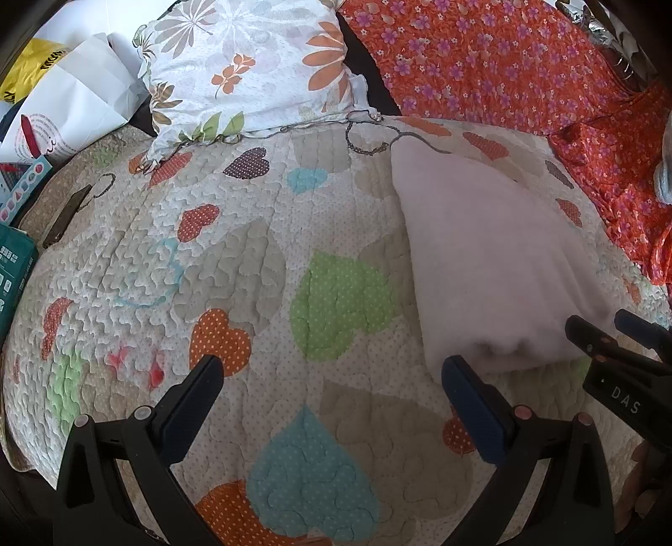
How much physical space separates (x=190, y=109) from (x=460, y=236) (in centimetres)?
47.0

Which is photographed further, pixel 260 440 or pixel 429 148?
pixel 429 148

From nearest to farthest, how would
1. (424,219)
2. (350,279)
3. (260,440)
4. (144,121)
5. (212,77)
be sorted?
(260,440), (424,219), (350,279), (212,77), (144,121)

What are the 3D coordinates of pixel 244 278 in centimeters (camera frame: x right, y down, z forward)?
(-7.7, -0.3, 21.7)

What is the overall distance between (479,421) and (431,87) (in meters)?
0.563

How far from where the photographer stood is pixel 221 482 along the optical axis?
0.394 feet

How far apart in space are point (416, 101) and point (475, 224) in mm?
413

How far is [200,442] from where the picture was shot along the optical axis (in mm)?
136

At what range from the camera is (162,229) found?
268 mm

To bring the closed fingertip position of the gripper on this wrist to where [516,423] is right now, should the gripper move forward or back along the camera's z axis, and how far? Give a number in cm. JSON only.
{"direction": "back", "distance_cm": 7.4}

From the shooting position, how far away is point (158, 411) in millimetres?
63

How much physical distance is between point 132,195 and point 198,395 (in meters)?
0.403

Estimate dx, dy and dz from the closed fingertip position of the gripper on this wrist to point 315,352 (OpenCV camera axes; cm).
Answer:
(-1.2, 1.4, 4.5)

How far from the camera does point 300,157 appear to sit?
12.72 inches

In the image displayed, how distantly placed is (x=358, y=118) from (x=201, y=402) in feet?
1.427

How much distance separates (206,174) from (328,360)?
0.313 metres

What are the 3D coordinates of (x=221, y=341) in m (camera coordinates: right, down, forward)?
(-0.085, 0.046, 0.182)

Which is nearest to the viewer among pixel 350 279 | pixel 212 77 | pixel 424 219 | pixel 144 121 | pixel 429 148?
pixel 424 219

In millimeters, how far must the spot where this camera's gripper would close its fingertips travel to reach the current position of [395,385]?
60

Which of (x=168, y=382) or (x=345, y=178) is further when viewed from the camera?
(x=345, y=178)

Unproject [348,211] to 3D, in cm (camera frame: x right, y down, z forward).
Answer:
(1.6, -7.1, 25.5)

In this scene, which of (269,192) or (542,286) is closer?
(542,286)

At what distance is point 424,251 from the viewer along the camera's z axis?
0.170 m

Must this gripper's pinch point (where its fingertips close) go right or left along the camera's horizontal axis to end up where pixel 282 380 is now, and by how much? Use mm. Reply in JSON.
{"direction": "left", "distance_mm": 34}

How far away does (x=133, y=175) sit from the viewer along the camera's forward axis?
343 mm

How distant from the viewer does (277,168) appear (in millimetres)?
316

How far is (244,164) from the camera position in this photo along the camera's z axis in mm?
327
